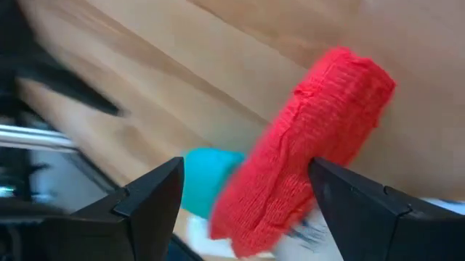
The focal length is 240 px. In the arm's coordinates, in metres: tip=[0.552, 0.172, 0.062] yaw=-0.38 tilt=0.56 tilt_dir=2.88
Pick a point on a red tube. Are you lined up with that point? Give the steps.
Red tube: pixel (312, 145)
Spot straight below the gripper: (265, 159)
Gap right in the image ≈ 0.019 m
Gap up in the image ≈ 0.009 m
Image right, in the arm's axes = (cos(yaw), sin(yaw)) = (cos(-0.38), sin(-0.38)) = (0.929, -0.371)
Image up, in the arm's axes = (-sin(yaw), cos(yaw)) = (0.371, 0.929)
Move = gap right × image right + gap up × image up = 0.019 × (0.929, -0.371) + 0.009 × (0.371, 0.929) = (0.021, 0.001) m
Goal = tip + move = (0.552, 0.172) + (0.021, 0.001) = (0.573, 0.173) m
Length of the move = √(0.021² + 0.001²) = 0.021 m
Lined up (within 0.02 m)? 0.021 ≥ 0.02, so no
